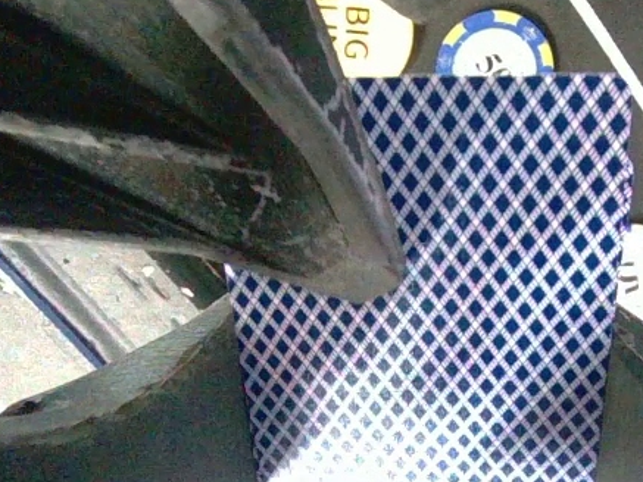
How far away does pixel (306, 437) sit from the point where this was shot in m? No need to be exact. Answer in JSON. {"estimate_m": 0.12}
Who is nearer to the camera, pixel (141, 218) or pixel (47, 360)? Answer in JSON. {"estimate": "pixel (141, 218)"}
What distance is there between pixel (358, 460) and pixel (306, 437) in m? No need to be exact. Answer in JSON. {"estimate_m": 0.01}
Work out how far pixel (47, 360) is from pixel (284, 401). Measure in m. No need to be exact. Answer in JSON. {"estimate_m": 0.23}
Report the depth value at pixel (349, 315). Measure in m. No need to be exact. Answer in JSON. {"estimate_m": 0.10}
